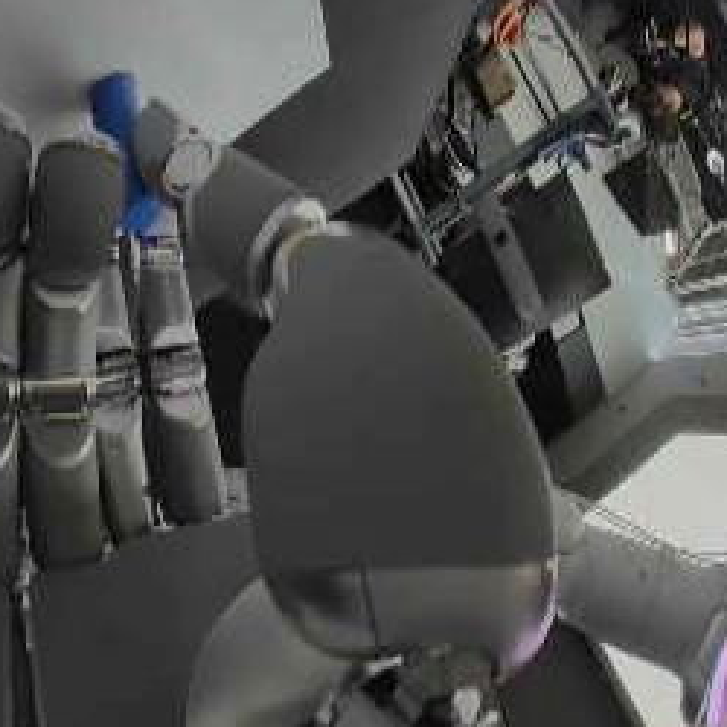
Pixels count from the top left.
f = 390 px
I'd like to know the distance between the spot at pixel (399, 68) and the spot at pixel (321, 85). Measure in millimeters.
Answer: 79mm
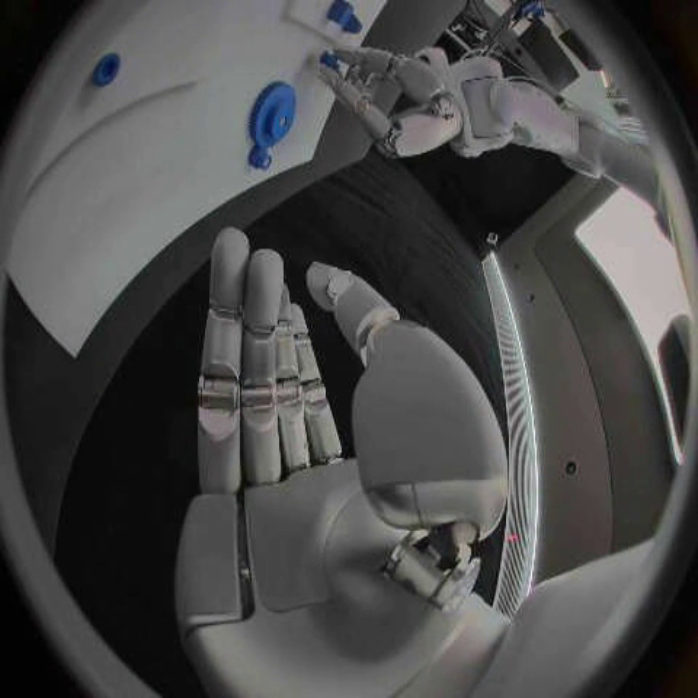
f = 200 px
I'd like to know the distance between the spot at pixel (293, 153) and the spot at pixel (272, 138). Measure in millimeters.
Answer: 100mm
